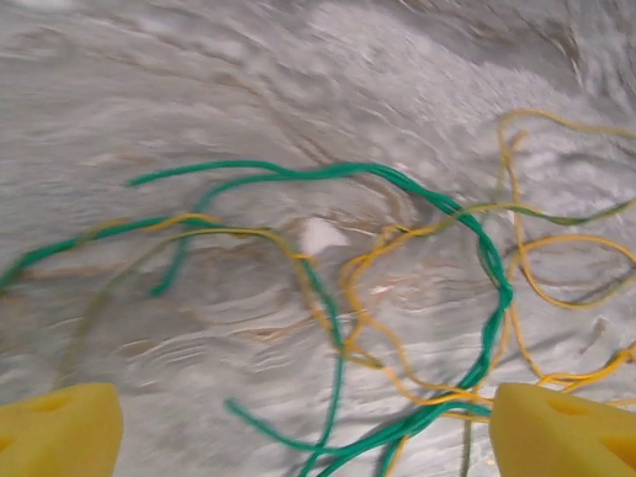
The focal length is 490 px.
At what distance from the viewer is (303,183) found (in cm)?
23.2

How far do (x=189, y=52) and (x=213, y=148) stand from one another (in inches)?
2.06

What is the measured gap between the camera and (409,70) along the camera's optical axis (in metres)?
0.262

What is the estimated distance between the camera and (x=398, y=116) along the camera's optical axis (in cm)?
25.3

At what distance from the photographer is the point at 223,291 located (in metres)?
0.211

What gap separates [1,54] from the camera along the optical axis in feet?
0.693

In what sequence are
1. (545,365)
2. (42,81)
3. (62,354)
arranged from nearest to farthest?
(62,354) → (42,81) → (545,365)

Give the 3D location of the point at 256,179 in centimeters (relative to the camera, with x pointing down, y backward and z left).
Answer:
(-2.8, -22.7, 2.9)

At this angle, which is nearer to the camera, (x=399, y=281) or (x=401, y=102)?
(x=399, y=281)

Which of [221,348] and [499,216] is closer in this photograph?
[221,348]

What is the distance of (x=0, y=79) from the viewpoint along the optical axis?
0.209 meters

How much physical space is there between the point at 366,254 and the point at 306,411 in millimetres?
75

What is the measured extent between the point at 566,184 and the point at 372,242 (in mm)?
120

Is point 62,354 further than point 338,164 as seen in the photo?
No

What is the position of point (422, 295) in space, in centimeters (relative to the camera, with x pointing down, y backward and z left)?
(2.7, -23.3, -4.9)

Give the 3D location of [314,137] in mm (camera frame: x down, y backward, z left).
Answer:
(-50, -239, 2)

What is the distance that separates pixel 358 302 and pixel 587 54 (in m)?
0.214

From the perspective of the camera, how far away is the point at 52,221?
0.658ft

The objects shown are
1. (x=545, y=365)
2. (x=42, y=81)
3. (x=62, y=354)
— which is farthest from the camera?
(x=545, y=365)

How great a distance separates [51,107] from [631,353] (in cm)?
30.7

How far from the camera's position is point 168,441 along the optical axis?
0.630 feet

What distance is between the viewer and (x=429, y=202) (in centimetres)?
24.5

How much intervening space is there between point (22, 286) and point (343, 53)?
0.620 feet
